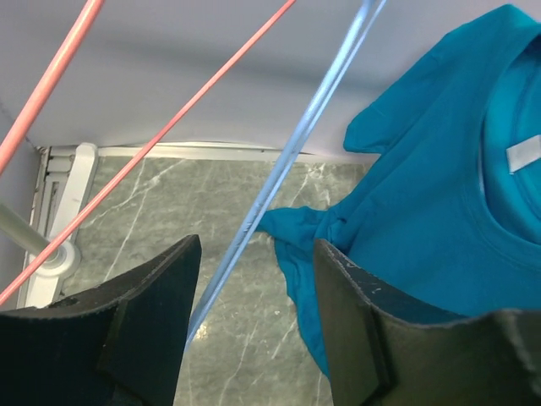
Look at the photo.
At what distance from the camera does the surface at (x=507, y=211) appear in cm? 24.1cm
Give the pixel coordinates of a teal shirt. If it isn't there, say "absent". (x=439, y=168)
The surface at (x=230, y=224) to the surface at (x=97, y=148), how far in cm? 26.3cm
